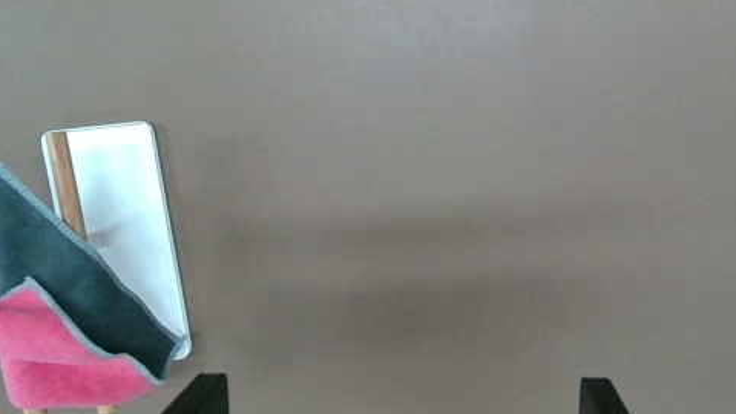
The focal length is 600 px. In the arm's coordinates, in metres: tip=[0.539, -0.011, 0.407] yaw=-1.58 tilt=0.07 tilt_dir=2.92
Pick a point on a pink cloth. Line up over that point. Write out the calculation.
Pink cloth: at (52, 370)
Where the gripper would land: (441, 159)
Gap right in the image: about -0.305 m
Gap up in the image: about -0.142 m
Image right, in the arm's axes = (cos(yaw), sin(yaw)) = (cos(-1.58), sin(-1.58)) = (-0.009, -1.000)
Image up, in the arm's axes = (-sin(yaw), cos(yaw)) = (1.000, -0.009)
Move = gap right * image right + gap up * image up = -0.305 * (-0.009, -1.000) + (-0.142) * (1.000, -0.009) = (-0.139, 0.306) m
New position = tip + move = (0.539, -0.011) + (-0.139, 0.306) = (0.400, 0.295) m
Length of the move = sqrt((-0.139)^2 + 0.306^2) = 0.336 m
Lined up before the move (within 0.02 m)? 0.336 >= 0.02, so no
